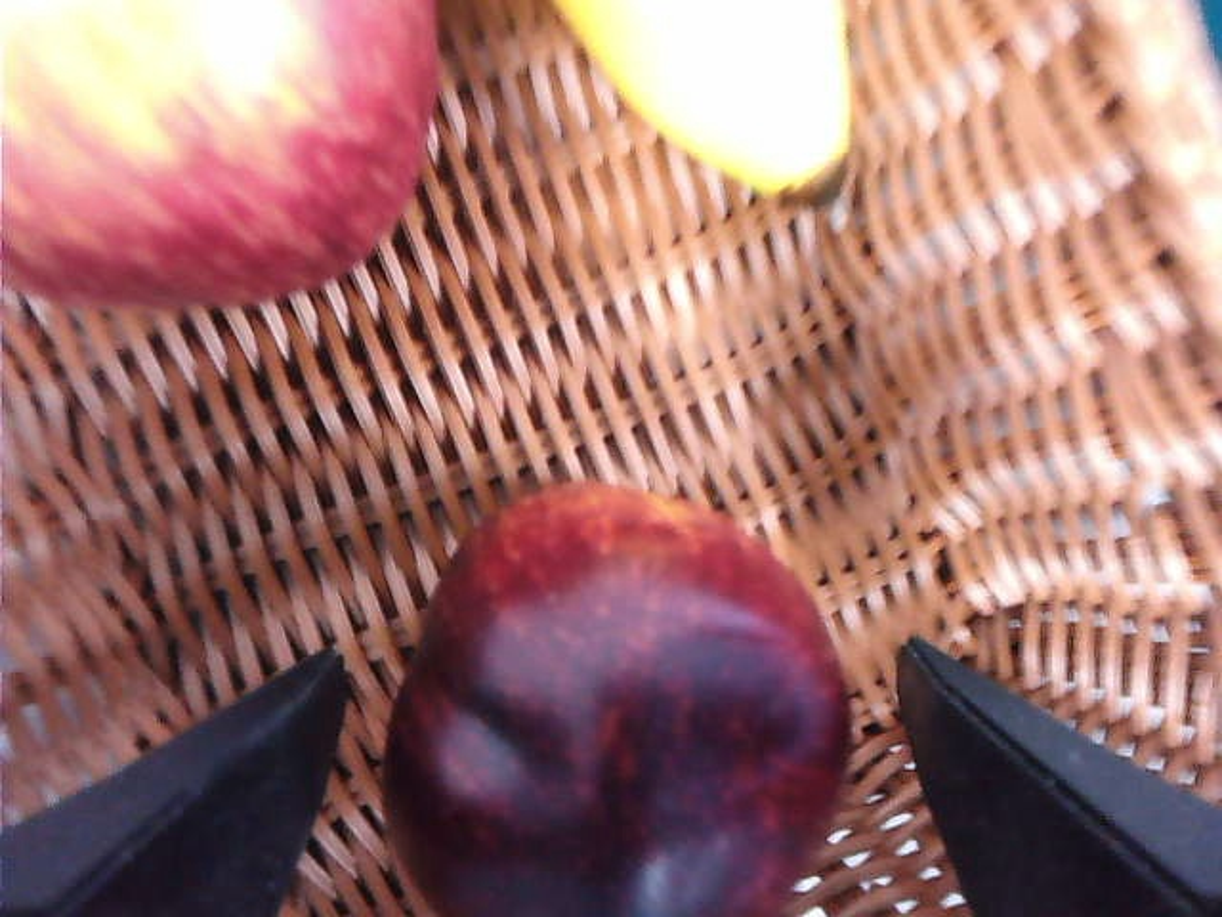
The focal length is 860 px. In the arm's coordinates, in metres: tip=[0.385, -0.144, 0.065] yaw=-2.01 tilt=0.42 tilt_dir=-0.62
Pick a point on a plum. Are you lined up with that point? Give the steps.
Plum: pixel (621, 709)
Spot straight below the gripper: (632, 668)
Error right in the picture ≈ -0.004 m
Error up in the picture ≈ 0.001 m
Picture right, in the arm's axes = (cos(yaw), sin(yaw)) = (cos(-2.01), sin(-2.01)) = (-0.425, -0.905)
Picture up, in the arm's axes = (-sin(yaw), cos(yaw)) = (0.905, -0.425)
Move = error right · picture right + error up · picture up = -0.004 · (-0.425, -0.905) + 0.001 · (0.905, -0.425) = (0.003, 0.003) m
Target = tip + move = (0.385, -0.144) + (0.003, 0.003) = (0.388, -0.141) m
Distance to move = √(0.003² + 0.003²) = 0.004 m
Lined up (within 0.02 m)? 0.004 < 0.02, so yes
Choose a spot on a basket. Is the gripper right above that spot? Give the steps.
Basket: pixel (669, 344)
Spot straight below the gripper: (632, 668)
Error right in the picture ≈ 0.009 m
Error up in the picture ≈ 0.052 m
Picture right, in the arm's axes = (cos(yaw), sin(yaw)) = (cos(-2.01), sin(-2.01)) = (-0.425, -0.905)
Picture up, in the arm's axes = (-sin(yaw), cos(yaw)) = (0.905, -0.425)
Move = error right · picture right + error up · picture up = 0.009 · (-0.425, -0.905) + 0.052 · (0.905, -0.425) = (0.043, -0.030) m
Target = tip + move = (0.385, -0.144) + (0.043, -0.030) = (0.428, -0.174) m
Distance to move = √(0.043² + (-0.030)²) = 0.052 m
Lined up (within 0.02 m)? 0.052 ≥ 0.02, so no
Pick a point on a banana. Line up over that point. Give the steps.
Banana: pixel (736, 79)
Spot straight below the gripper: (632, 668)
Error right in the picture ≈ 0.014 m
Error up in the picture ≈ 0.083 m
Picture right, in the arm's axes = (cos(yaw), sin(yaw)) = (cos(-2.01), sin(-2.01)) = (-0.425, -0.905)
Picture up, in the arm's axes = (-sin(yaw), cos(yaw)) = (0.905, -0.425)
Move = error right · picture right + error up · picture up = 0.014 · (-0.425, -0.905) + 0.083 · (0.905, -0.425) = (0.069, -0.048) m
Target = tip + move = (0.385, -0.144) + (0.069, -0.048) = (0.454, -0.192) m
Distance to move = √(0.069² + (-0.048)²) = 0.084 m
Already lined up (within 0.02 m)? 0.084 ≥ 0.02, so no
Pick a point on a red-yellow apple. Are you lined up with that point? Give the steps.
Red-yellow apple: pixel (193, 134)
Spot straight below the gripper: (632, 668)
Error right in the picture ≈ -0.047 m
Error up in the picture ≈ 0.060 m
Picture right, in the arm's axes = (cos(yaw), sin(yaw)) = (cos(-2.01), sin(-2.01)) = (-0.425, -0.905)
Picture up, in the arm's axes = (-sin(yaw), cos(yaw)) = (0.905, -0.425)
Move = error right · picture right + error up · picture up = -0.047 · (-0.425, -0.905) + 0.060 · (0.905, -0.425) = (0.074, 0.017) m
Target = tip + move = (0.385, -0.144) + (0.074, 0.017) = (0.459, -0.127) m
Distance to move = √(0.074² + 0.017²) = 0.076 m
Lined up (within 0.02 m)? 0.076 ≥ 0.02, so no
